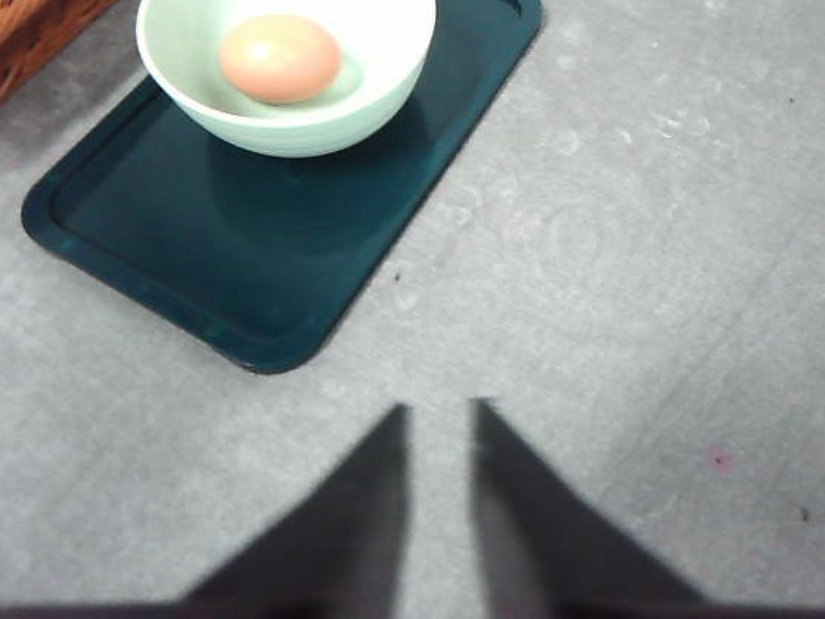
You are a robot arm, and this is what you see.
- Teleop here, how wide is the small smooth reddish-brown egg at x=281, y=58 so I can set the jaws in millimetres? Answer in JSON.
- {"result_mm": 58}
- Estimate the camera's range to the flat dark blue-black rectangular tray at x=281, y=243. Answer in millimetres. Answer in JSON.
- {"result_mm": 316}
